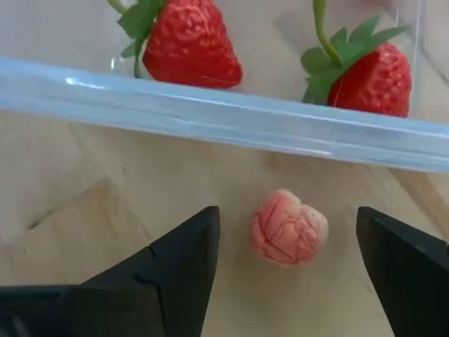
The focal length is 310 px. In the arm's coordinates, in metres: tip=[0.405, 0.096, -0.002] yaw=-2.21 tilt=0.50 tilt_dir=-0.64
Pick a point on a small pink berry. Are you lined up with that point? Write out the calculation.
Small pink berry: pixel (288, 238)
Going straight down, the gripper lands at: (298, 220)
Error right in the image: about -0.005 m
Error up in the image: about -0.005 m
Image right, in the arm's axes = (cos(yaw), sin(yaw)) = (cos(-2.21), sin(-2.21)) = (-0.597, -0.803)
Image up, in the arm's axes = (-sin(yaw), cos(yaw)) = (0.803, -0.597)
Move = error right * image right + error up * image up = -0.005 * (-0.597, -0.803) + (-0.005) * (0.803, -0.597) = (-0.001, 0.007) m
New position = tip + move = (0.405, 0.096) + (-0.001, 0.007) = (0.404, 0.103) m
Length of the move = sqrt((-0.001)^2 + 0.007^2) = 0.007 m
Lined up (within 0.02 m)? 0.007 < 0.02, so yes
